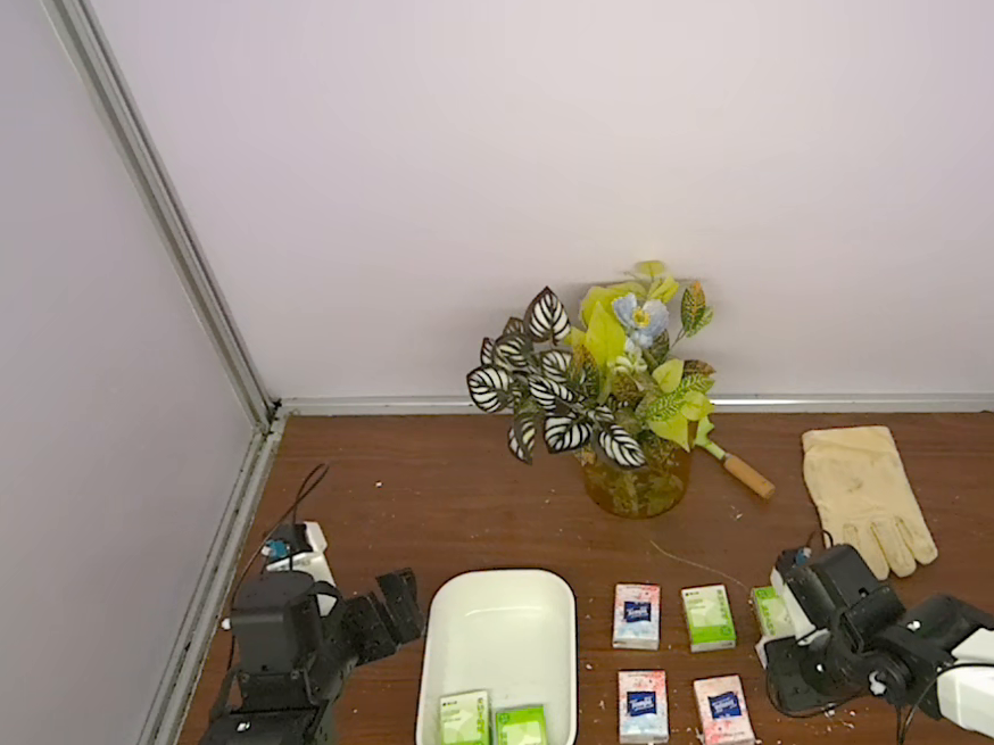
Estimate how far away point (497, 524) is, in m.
1.095
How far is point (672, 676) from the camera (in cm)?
94.2
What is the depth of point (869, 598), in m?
0.657
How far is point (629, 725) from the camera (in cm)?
89.4
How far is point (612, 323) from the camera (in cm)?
97.0
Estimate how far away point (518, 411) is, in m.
0.901
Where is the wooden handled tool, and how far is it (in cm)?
(750, 479), 112.9 cm
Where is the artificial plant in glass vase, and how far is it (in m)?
(611, 382), 0.945 m
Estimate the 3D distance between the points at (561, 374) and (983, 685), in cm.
54.6
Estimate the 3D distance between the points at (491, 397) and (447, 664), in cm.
32.0
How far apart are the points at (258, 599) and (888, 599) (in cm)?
49.2
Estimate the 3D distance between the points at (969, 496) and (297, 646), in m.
0.890
